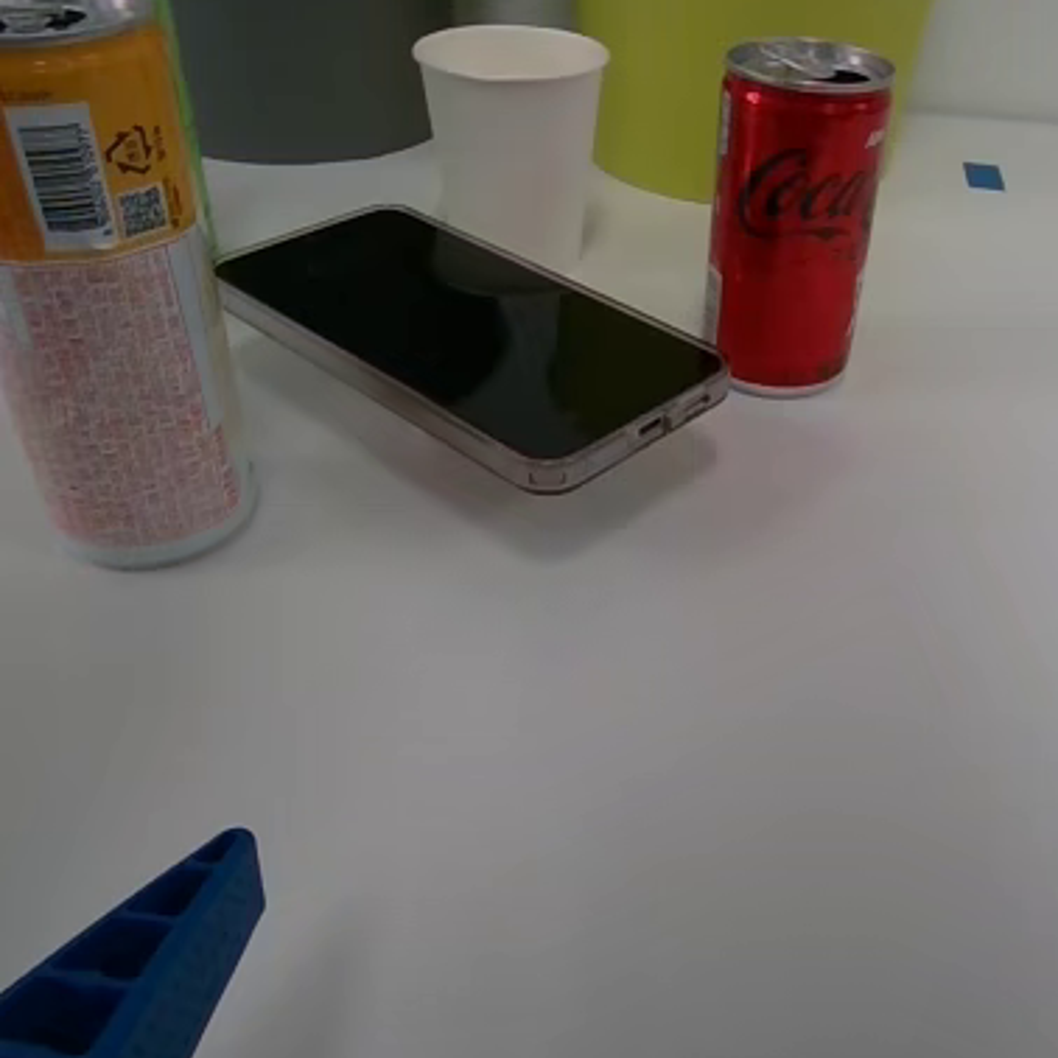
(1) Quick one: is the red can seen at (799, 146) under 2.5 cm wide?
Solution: no
